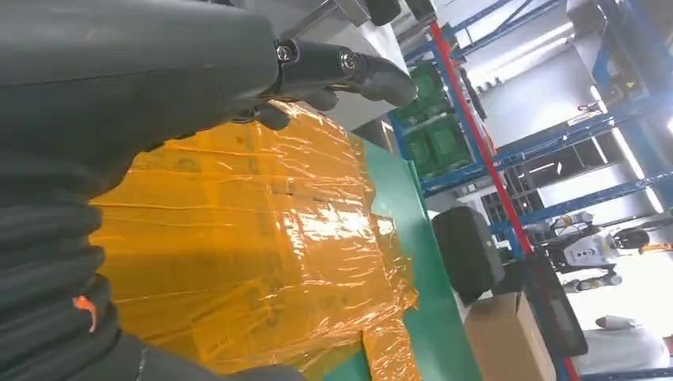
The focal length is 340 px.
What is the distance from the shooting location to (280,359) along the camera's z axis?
0.889 feet

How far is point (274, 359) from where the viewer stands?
266 mm

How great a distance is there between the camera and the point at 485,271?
0.786m

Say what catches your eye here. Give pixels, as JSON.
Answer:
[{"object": "crinkled yellow sheet", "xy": [254, 237]}]

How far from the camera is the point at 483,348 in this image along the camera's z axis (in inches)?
28.53

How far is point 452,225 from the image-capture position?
82.5cm
